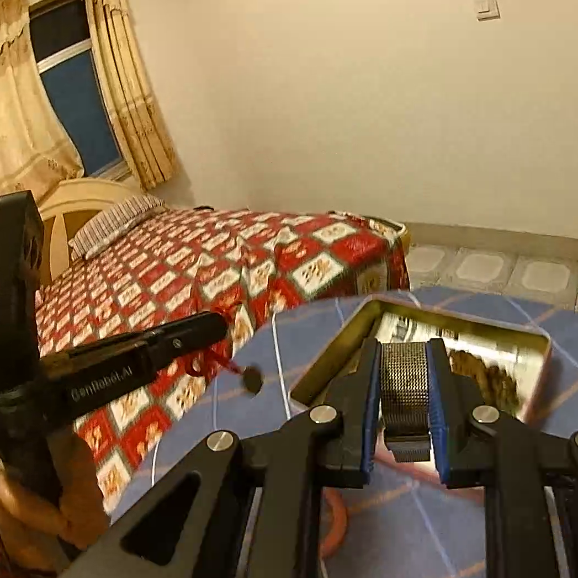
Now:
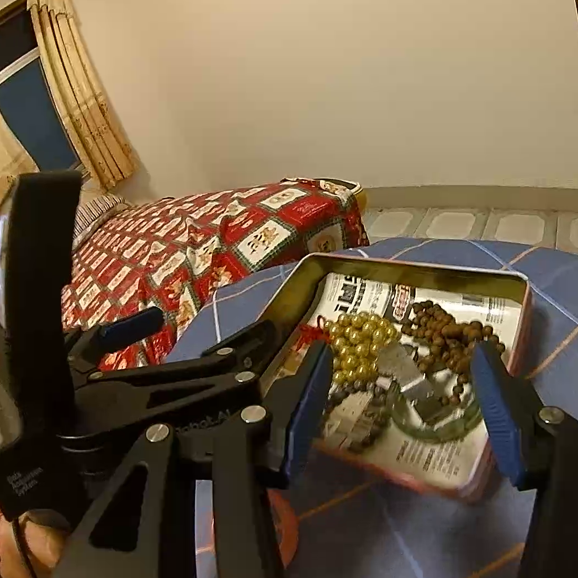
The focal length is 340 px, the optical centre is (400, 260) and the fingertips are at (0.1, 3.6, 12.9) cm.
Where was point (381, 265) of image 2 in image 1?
[431, 313]
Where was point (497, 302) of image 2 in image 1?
[523, 351]
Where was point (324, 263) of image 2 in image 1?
[383, 305]
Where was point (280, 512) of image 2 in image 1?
[334, 507]
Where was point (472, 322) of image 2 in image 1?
[504, 367]
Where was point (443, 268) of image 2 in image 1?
[482, 322]
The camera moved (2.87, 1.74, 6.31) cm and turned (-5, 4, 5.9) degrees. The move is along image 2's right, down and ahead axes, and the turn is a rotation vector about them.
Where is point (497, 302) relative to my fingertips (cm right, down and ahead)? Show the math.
Match in image 1: (523, 351)
Lens distortion: small
With the camera's turn undone = (523, 351) rotated by (5, -4, -5.9) degrees = (502, 307)
Disparity in x = 502 - 497 = 5 px, too small to triangulate
Depth: about 25.1 cm
Right of the camera: about 7.5 cm
Down from the camera: about 3.2 cm
Offset = (right, down, depth) - fingertips = (7.5, 3.2, 25.1) - (0.1, 3.6, 12.9) = (7.4, -0.4, 12.2) cm
Is that point where the fingertips would close? no
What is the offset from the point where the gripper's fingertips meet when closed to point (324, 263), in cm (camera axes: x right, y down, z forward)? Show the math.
Match in image 1: (383, 305)
Lens distortion: small
With the camera's turn undone = (383, 305) rotated by (5, -4, -5.9) degrees = (363, 278)
Disparity in x = 363 - 324 = 39 px
Pixels from centre = 363 - 400 = -37 px
Depth = (focal length * move right - pixels from centre * move ahead) / disparity = (340 * 2.87 - (-37) * 6.31) / 39 = (975.8 - (-233.47)) / 39 = 1209.27 / 39 = 31.0 cm
Right of the camera = (x - centre x) * depth / focal length = (324 - 400) * 31.0 / 340 = -6.9 cm
Down from the camera = (y - centre y) * depth / focal length = (263 - 260) * 31.0 / 340 = 0.3 cm
Offset = (right, down, depth) - fingertips = (-6.9, 0.3, 31.0) - (0.1, 3.6, 12.9) = (-7.0, -3.3, 18.1) cm
Is that point where the fingertips would close? no
